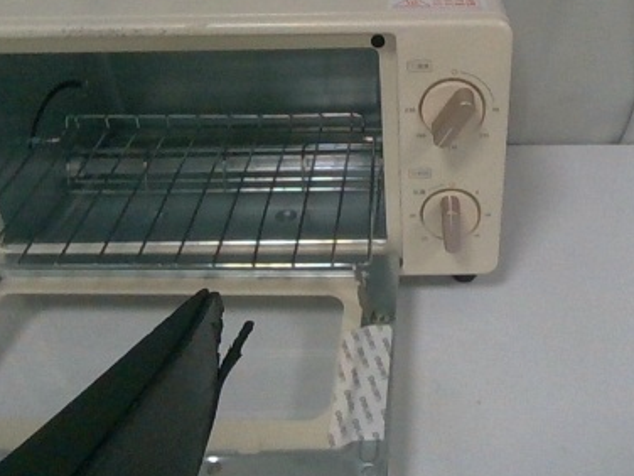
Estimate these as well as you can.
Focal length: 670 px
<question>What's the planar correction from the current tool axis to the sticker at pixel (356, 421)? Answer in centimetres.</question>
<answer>Go 3.7 cm left and 22.7 cm down.</answer>
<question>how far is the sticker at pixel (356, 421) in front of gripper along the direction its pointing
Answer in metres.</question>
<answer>That'd be 0.151 m.</answer>
